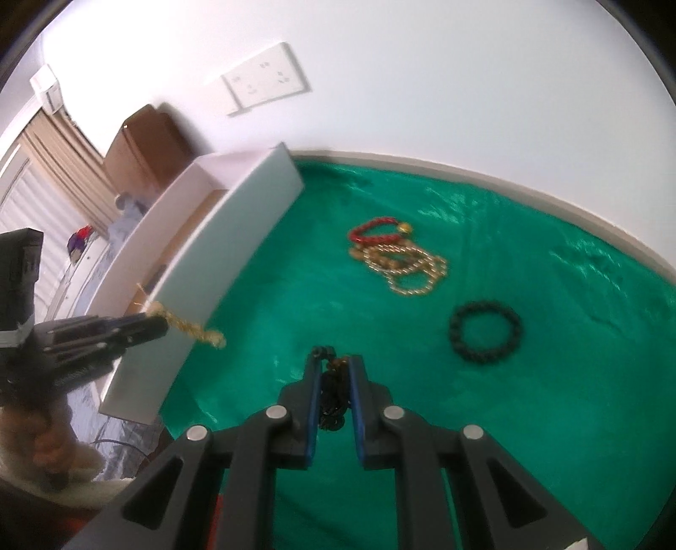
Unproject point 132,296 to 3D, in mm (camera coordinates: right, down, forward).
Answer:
(-474, 9, 478)

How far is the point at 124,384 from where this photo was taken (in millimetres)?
249

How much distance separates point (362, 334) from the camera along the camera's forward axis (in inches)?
10.66

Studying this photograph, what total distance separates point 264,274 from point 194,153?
578 mm

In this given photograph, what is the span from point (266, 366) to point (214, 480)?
23.7cm

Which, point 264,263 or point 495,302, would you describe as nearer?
point 495,302

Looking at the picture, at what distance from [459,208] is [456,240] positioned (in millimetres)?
44

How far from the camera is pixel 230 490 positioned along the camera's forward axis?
0.144ft

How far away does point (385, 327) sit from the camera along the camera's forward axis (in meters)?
0.27

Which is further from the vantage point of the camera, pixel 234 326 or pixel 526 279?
pixel 234 326

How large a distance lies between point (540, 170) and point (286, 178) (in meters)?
0.37

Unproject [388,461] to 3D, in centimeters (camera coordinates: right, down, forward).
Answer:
(1.6, 5.0, 6.5)

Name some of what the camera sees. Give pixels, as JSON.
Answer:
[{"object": "dark beaded strand", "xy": [334, 394]}]

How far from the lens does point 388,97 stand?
0.25 m

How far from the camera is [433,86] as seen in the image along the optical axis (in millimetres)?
208

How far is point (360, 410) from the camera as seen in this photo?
8.0cm

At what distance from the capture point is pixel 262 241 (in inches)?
15.71

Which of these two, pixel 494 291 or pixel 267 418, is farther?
pixel 494 291
